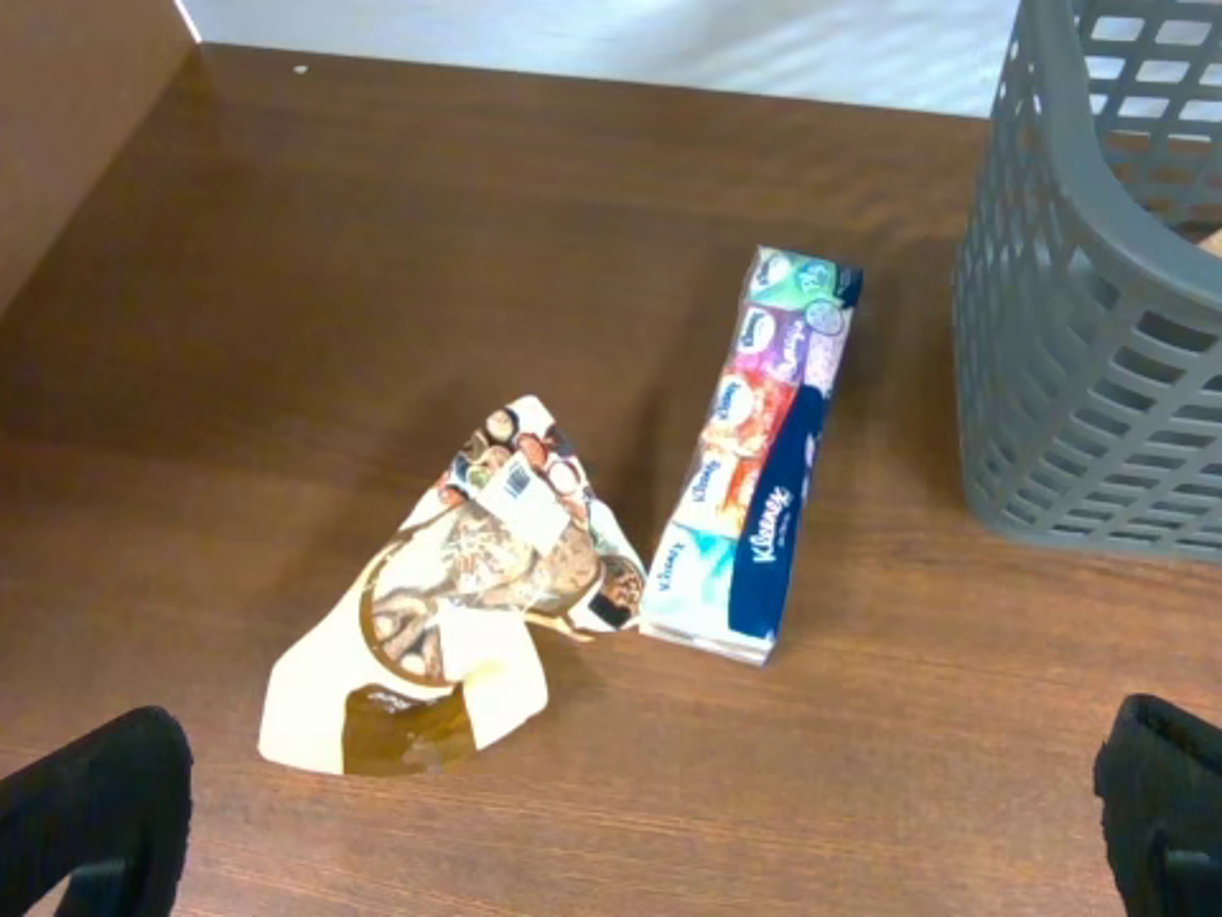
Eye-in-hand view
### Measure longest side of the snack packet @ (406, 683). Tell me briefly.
Roughly 0.191 meters.

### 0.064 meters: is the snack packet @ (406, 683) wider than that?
yep

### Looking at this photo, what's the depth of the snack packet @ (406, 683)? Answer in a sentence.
It's roughly 0.423 meters from the lens.

